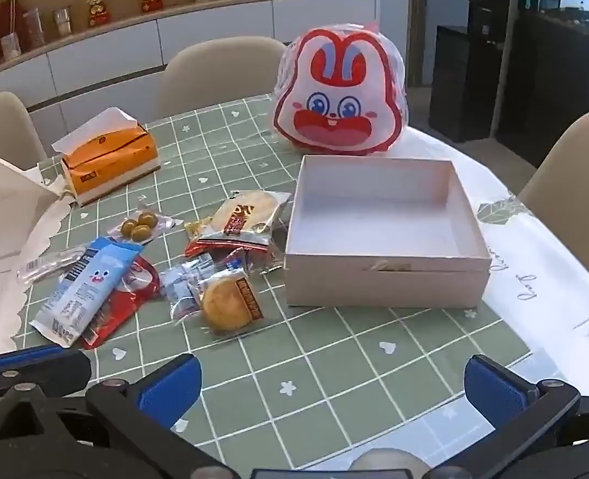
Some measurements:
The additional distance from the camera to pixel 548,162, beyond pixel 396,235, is twenty-seven centimetres.
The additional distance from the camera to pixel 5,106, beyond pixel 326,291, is sixty-nine centimetres.
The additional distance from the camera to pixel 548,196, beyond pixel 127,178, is twelve centimetres.
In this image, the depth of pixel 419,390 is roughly thirty-two centimetres.
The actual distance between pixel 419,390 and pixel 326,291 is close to thirteen centimetres.
